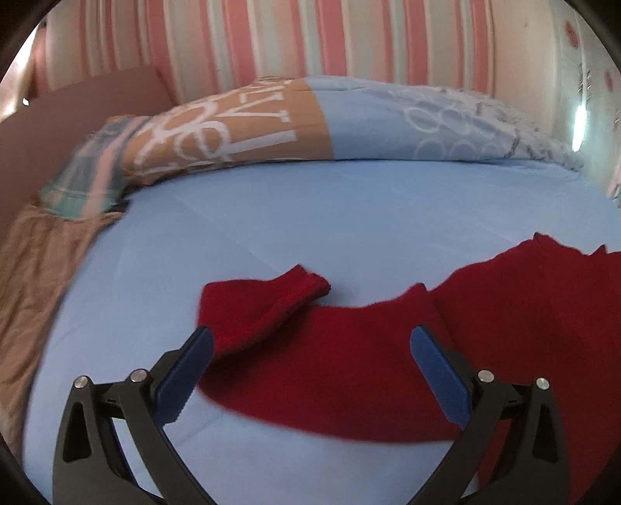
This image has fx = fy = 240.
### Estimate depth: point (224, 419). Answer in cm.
~16.0 centimeters

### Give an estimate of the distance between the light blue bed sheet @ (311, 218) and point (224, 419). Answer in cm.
~29.1 centimeters

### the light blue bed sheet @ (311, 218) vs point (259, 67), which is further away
point (259, 67)

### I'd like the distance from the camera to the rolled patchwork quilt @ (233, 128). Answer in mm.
~463 millimeters

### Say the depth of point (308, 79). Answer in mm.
~531 millimeters

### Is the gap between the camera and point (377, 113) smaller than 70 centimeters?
yes

